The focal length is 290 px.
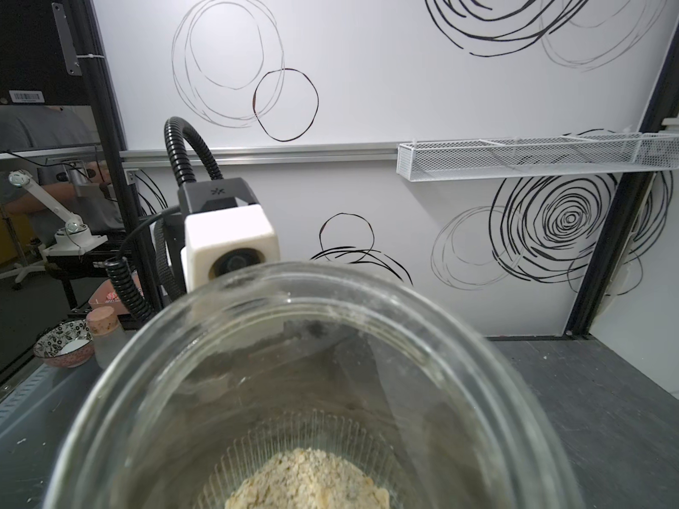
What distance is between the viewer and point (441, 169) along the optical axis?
554 millimetres

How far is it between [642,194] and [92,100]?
1.07 m

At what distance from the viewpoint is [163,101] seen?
503 mm

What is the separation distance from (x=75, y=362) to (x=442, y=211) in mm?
821

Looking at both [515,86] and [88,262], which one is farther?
[88,262]

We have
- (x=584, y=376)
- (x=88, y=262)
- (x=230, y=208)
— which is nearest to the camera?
(x=230, y=208)

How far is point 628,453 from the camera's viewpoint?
0.48 metres

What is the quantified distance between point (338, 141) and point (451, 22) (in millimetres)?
260

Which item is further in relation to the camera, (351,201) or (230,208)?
(351,201)

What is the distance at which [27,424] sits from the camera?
425 mm

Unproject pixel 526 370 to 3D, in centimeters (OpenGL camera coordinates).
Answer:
(36.7, -21.5, -61.5)

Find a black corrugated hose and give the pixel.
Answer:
(173, 149)

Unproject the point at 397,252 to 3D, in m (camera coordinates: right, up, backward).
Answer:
(0.129, 0.005, -0.671)

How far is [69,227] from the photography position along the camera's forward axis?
98.5 centimetres

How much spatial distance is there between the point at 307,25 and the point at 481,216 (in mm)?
497

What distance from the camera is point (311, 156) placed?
553mm

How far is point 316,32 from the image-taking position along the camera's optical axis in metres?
0.49

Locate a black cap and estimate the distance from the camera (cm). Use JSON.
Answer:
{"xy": [215, 196], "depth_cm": 10.7}

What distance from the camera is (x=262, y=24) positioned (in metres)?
0.48
